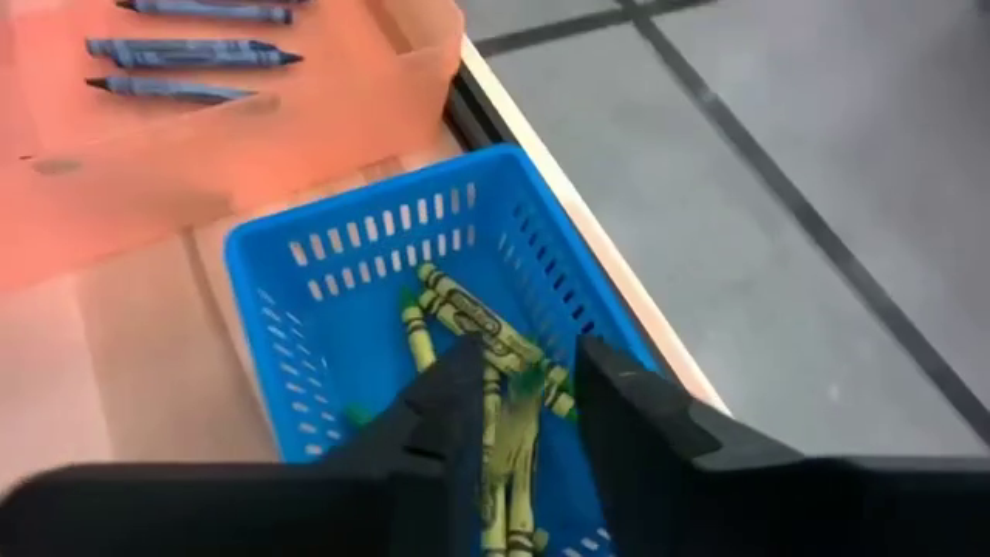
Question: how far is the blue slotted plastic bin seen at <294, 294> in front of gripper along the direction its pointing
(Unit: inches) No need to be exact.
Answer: 3 inches

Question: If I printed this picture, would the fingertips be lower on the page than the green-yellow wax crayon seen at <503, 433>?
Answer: no

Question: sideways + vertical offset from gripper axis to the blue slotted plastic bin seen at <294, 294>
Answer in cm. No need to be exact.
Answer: left 9 centimetres, then down 2 centimetres

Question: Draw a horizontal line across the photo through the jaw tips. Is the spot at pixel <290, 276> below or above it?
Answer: above

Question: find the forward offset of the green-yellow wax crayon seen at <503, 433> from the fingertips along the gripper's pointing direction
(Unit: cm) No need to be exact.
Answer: 6 centimetres

